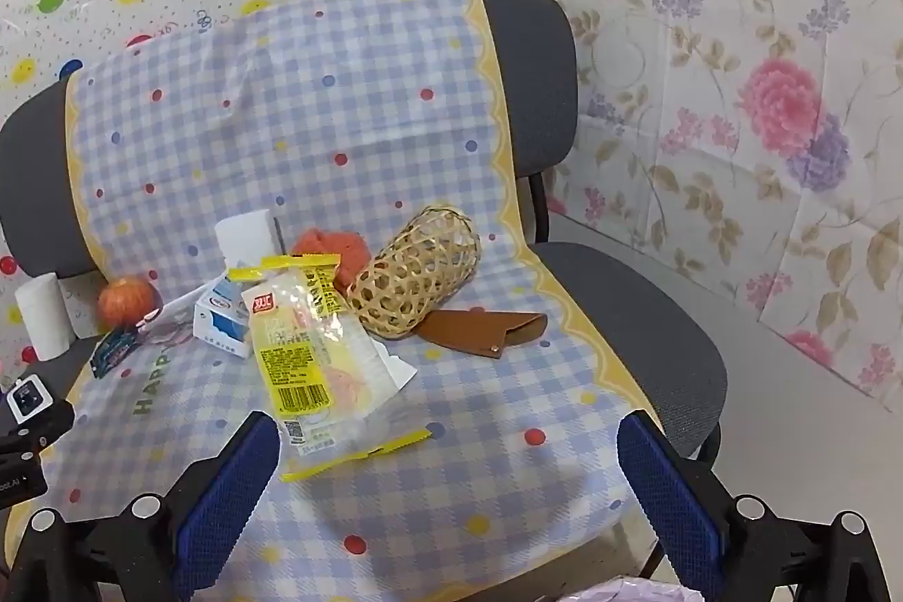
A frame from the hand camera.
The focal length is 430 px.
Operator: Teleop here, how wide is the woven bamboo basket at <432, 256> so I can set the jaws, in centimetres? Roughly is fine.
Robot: 7 cm.
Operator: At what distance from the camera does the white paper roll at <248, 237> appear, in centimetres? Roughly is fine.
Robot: 45 cm.
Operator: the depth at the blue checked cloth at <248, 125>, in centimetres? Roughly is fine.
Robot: 43 cm.
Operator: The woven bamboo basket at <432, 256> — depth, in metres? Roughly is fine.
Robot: 0.38 m.
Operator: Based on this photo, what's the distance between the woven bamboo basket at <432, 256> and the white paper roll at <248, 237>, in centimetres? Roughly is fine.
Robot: 23 cm.
